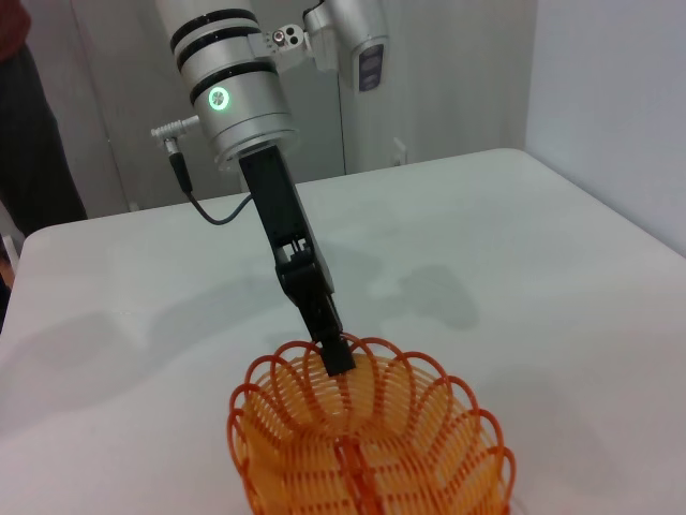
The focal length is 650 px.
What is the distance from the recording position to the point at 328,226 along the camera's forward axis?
691mm

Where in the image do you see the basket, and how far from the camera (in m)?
(370, 451), 0.402 m

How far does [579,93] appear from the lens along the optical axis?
721 mm

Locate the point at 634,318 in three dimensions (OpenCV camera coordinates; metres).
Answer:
(0.235, 0.049, 0.541)

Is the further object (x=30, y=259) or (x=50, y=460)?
(x=30, y=259)

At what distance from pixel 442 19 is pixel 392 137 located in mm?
399

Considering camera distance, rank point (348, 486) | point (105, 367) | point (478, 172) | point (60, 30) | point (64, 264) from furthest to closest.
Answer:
1. point (60, 30)
2. point (478, 172)
3. point (64, 264)
4. point (105, 367)
5. point (348, 486)

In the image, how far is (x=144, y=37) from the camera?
155.3 centimetres

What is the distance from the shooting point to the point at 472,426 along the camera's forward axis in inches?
15.05

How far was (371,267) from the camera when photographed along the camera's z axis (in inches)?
24.41

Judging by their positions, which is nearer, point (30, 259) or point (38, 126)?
point (30, 259)

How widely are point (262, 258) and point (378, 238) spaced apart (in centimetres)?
12.1

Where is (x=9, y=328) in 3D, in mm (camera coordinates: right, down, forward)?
(-289, 59, 556)

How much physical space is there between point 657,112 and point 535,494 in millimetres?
396

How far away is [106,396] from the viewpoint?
48.2 cm

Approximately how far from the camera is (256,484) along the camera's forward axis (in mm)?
365

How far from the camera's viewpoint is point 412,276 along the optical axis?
0.605 metres

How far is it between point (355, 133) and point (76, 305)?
1237 millimetres
